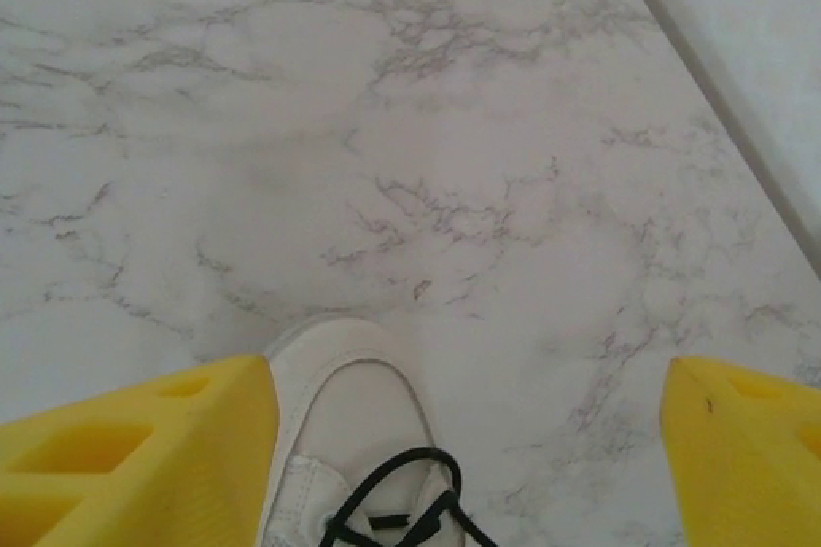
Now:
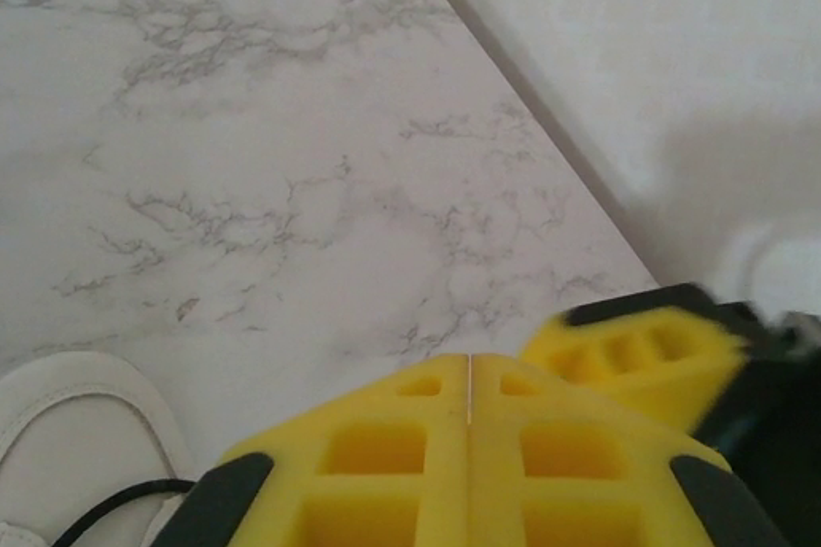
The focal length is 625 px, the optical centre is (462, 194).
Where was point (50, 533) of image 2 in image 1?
[348, 475]
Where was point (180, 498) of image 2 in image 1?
[443, 468]
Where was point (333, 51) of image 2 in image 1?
[545, 54]
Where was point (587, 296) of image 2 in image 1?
[774, 326]
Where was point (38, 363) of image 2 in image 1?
[331, 324]
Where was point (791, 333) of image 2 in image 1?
moved
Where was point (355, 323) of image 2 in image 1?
[559, 323]
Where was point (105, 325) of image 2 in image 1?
[359, 295]
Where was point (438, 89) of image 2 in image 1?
[638, 98]
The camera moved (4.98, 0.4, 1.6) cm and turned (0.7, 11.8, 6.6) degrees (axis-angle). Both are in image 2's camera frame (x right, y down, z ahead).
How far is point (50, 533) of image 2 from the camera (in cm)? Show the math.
Same point in image 1: (348, 475)
Lens distortion: small
With the camera's turn undone = (348, 475) rotated by (-0.7, -11.8, -6.6) degrees = (244, 520)
Shift in x = 244 − 50 = 194 px
Pixels from centre = 244 − 462 = -218 px
Depth = (focal length × move right − pixels from centre × move ahead) ÷ shift = (625 × 4.98 − (-218) × 1.6) ÷ 194 = (3112.5 − (-348.8)) ÷ 194 = 3461.3 ÷ 194 = 17.8 cm
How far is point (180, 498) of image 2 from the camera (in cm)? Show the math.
Same point in image 1: (443, 468)
Lens distortion: small
With the camera's turn undone = (443, 468) rotated by (-0.7, -11.8, -6.6) degrees = (345, 491)
Shift in x = 345 − 180 = 165 px
Pixels from centre = 345 − 462 = -117 px
Depth = (focal length × move right − pixels from centre × move ahead) ÷ shift = (625 × 4.98 − (-117) × 1.6) ÷ 165 = (3112.5 − (-187.2)) ÷ 165 = 3299.7 ÷ 165 = 20.0 cm
